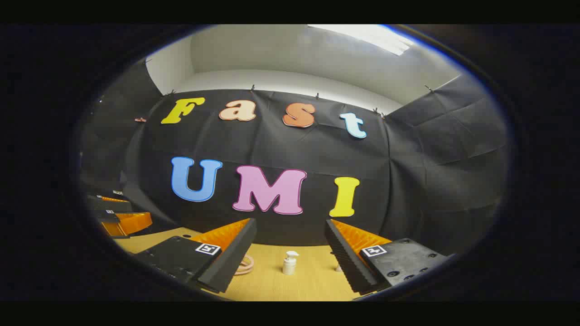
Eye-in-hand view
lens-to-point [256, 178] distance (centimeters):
68.8
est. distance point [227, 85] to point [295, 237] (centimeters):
144.0
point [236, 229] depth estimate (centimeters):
11.4
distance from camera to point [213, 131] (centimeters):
68.8
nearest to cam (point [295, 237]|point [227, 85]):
point [295, 237]
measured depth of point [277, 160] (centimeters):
71.1
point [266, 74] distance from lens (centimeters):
92.2
